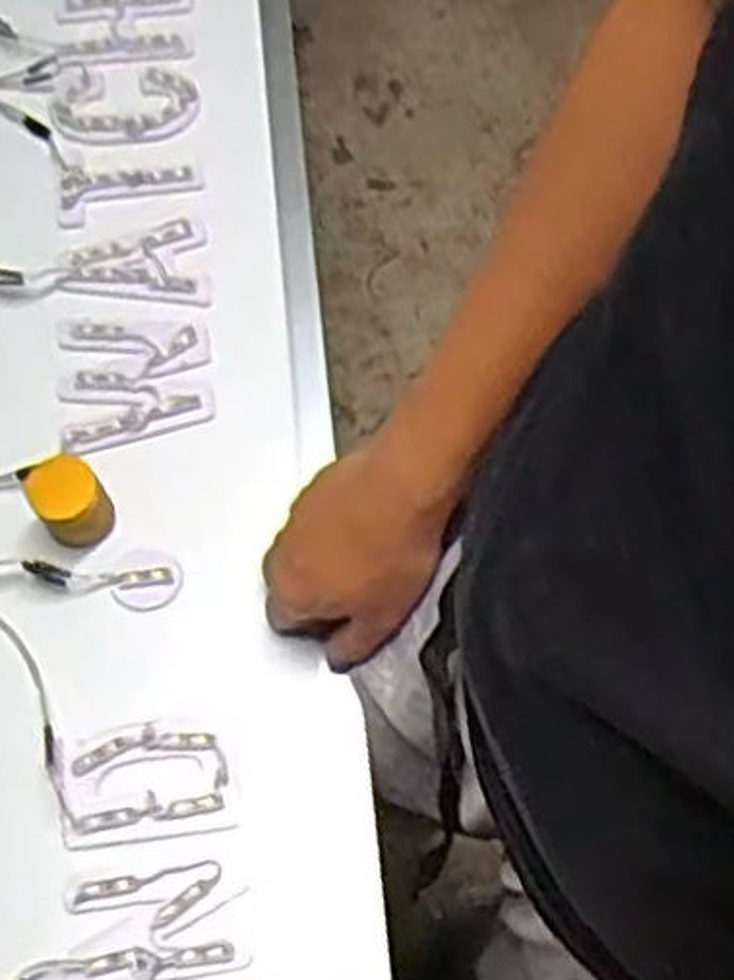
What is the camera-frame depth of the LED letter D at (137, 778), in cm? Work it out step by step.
Edge pixels: (59, 789), (234, 789)
Real span parallel to the image plane ≈ 8.2 cm
Apparent span = 234 - 59 = 175 px
Focal length ≈ 1210 px
Depth = focal length * real span / apparent span = 1210 * 8.2 / 175 = 56.7 cm
